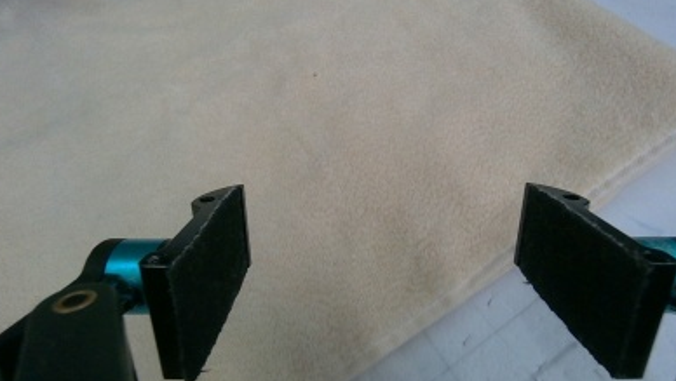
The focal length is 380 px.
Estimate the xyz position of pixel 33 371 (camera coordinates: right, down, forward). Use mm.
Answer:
(-39, 23, 48)

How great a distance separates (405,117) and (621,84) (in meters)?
0.123

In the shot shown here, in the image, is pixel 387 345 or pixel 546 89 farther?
pixel 546 89

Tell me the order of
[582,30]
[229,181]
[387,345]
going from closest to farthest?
[387,345] → [229,181] → [582,30]

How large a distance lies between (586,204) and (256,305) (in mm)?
121

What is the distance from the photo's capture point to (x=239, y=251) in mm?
103

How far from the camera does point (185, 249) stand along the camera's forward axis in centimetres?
7.3

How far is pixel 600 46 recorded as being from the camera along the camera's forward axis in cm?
21.6

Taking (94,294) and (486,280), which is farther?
(486,280)

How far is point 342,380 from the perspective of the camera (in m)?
0.141

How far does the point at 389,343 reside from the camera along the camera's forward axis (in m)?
0.146

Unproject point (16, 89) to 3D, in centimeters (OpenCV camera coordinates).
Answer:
(-19.3, -6.1, 22.8)

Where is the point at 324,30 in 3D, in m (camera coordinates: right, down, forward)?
(-0.008, -0.099, 0.235)

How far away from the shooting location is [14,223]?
0.592ft

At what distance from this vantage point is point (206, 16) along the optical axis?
251mm

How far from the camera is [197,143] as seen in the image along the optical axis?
19.7 cm

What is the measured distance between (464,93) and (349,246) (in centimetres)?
11.0

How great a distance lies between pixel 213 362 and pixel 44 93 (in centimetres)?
19.5

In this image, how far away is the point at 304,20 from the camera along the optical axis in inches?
9.52

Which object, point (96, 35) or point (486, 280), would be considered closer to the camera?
point (486, 280)

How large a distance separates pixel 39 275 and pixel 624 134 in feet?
0.947

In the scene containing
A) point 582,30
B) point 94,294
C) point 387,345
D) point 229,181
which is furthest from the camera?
point 582,30

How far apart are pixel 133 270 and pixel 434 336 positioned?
0.115 metres
